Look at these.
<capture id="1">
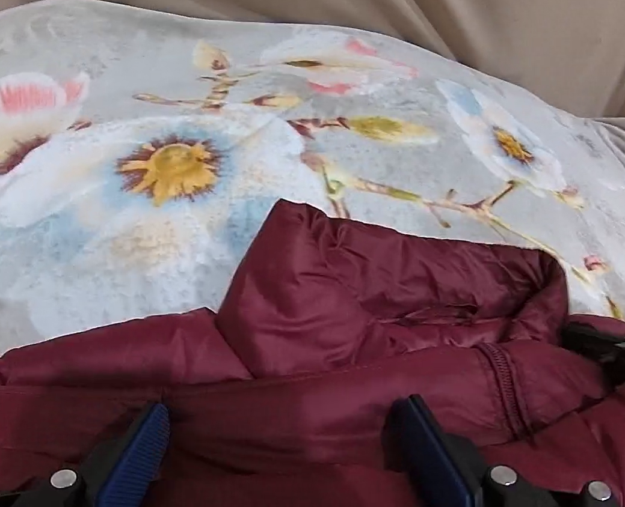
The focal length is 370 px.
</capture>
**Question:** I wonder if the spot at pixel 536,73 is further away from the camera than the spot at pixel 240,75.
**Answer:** Yes

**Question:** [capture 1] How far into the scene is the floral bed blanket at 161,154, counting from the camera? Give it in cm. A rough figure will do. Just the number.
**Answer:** 23

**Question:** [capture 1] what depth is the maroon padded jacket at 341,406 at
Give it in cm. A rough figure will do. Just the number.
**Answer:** 11

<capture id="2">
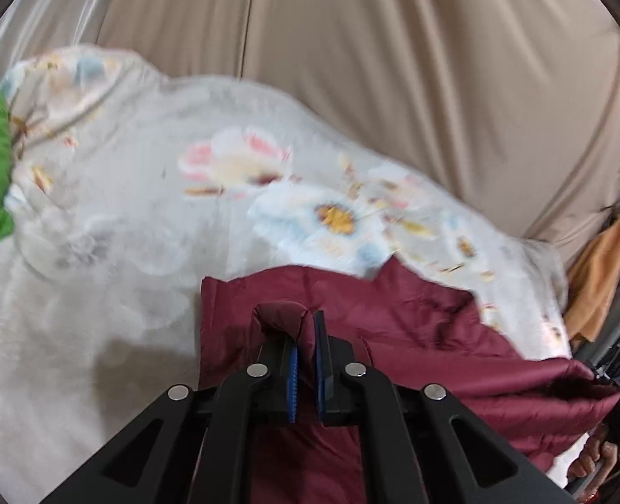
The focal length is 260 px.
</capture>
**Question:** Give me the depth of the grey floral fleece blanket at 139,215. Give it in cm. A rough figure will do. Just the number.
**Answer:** 26

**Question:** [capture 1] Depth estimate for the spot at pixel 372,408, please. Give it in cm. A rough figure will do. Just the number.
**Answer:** 11

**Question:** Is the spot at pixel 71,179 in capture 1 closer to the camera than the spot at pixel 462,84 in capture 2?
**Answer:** Yes

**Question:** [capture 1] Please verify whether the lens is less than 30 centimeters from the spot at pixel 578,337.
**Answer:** Yes

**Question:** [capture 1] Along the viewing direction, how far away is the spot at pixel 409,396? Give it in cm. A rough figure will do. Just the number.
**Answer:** 11

